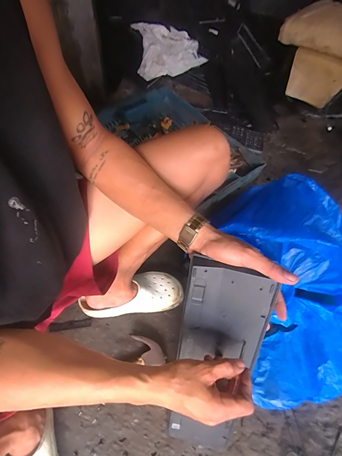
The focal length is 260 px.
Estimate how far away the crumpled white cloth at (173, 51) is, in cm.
123.5
